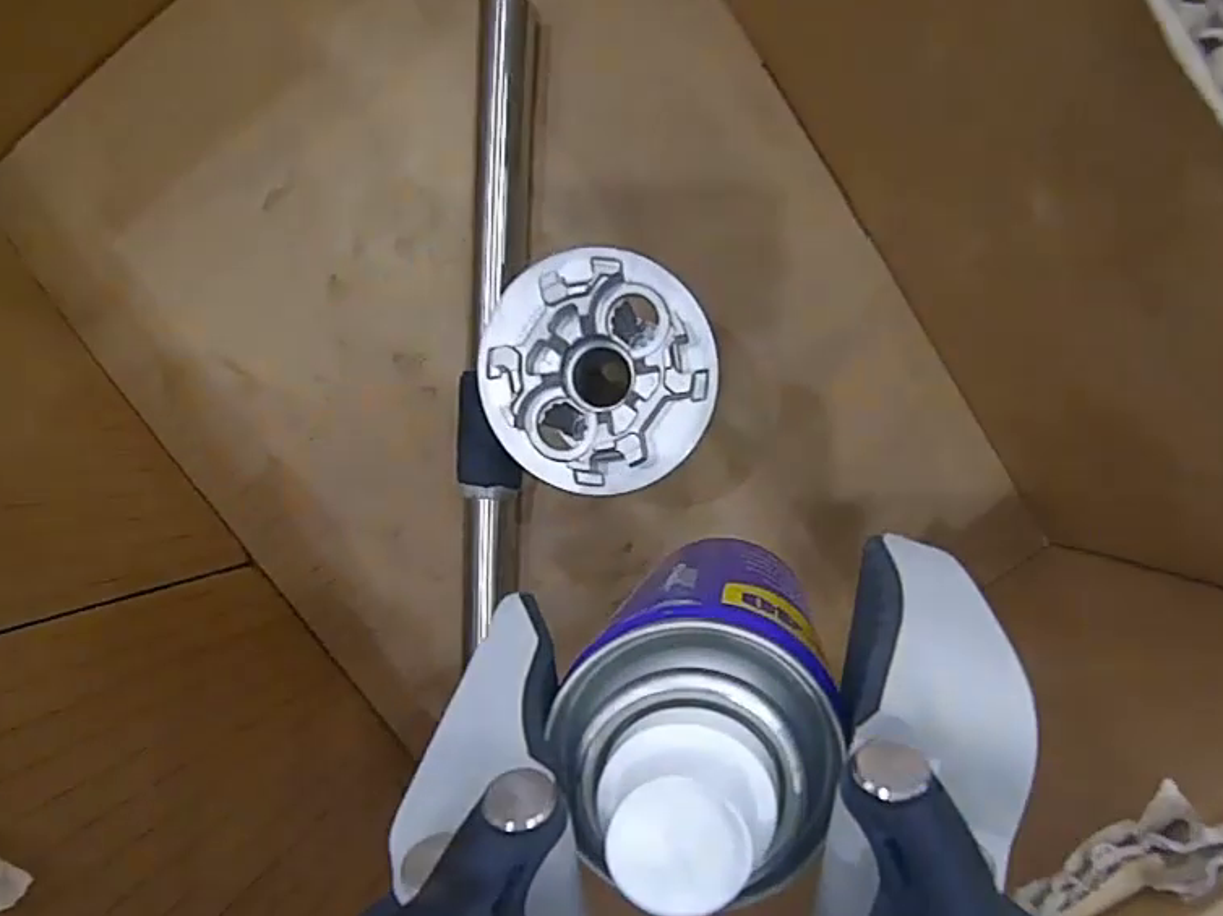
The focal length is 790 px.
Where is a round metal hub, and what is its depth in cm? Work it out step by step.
Position in the image: (596, 367)
Opposite edges: (598, 247), (598, 493)
Size in pixels = 493 - 247 = 246 px
Physical size: about 5.9 cm
Distance from the camera = focal length * physical size / size in pixels = 790 * 5.9 / 246 = 18.9 cm
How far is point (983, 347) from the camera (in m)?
0.22
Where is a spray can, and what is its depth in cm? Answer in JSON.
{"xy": [696, 728], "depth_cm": 9.4}
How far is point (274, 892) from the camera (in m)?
0.19
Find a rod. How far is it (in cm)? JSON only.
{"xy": [510, 46], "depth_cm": 21.9}
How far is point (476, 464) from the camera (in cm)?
23.8
